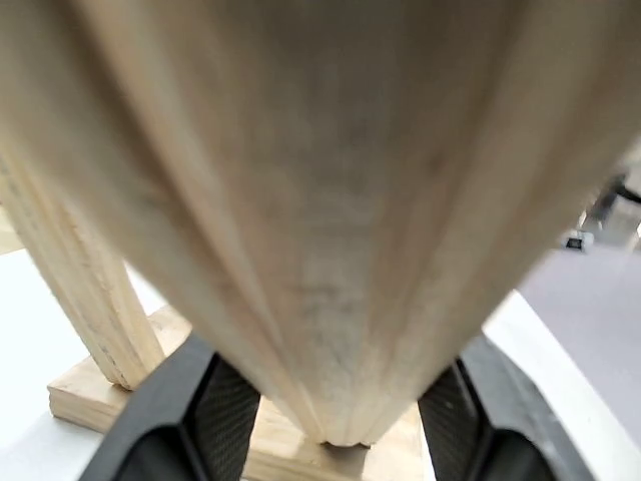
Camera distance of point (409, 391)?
Close to 0.072 m.
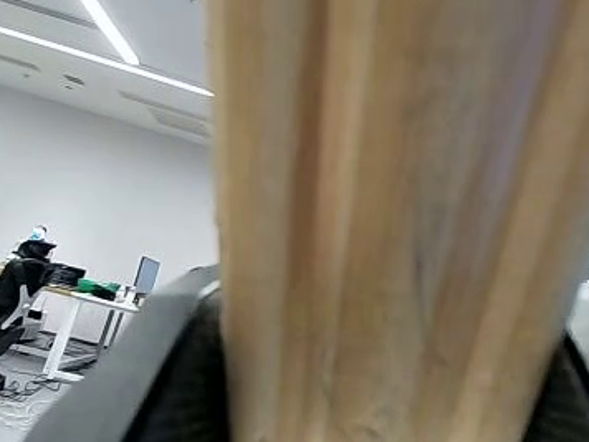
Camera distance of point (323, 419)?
Close to 0.068 m.
